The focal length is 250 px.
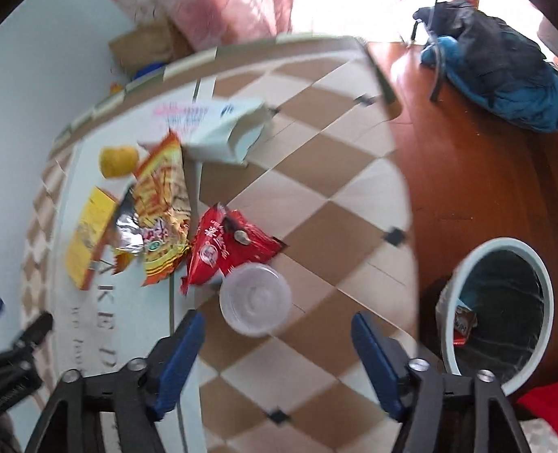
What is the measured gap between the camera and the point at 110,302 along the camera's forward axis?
18.6 centimetres

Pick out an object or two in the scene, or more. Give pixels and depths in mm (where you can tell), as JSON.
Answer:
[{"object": "clear plastic cup", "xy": [254, 300]}, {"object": "white bin", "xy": [453, 298], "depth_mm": 261}, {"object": "red wrapper", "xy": [226, 244], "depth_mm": 146}, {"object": "dark-and-blue backpack", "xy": [494, 74]}]

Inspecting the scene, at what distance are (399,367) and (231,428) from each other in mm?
139

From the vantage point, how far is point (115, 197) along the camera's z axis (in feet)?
0.71

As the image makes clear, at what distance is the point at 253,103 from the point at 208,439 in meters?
0.25

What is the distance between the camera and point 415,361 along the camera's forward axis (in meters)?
0.07

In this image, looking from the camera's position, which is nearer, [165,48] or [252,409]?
[252,409]

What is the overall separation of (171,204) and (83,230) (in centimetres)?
14.1

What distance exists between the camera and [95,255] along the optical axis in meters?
0.20

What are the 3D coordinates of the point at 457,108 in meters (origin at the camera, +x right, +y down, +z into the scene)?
(0.584, -0.407, 0.610)

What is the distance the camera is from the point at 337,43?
214mm

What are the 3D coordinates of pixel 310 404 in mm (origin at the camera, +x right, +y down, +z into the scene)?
(21, 112, 130)

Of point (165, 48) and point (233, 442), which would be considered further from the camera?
point (165, 48)

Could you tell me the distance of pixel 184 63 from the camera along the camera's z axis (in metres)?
0.26

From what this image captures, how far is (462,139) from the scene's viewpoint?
0.58m

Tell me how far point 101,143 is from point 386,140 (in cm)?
33.1

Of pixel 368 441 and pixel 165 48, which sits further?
pixel 165 48

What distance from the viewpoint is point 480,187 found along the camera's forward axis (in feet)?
1.74
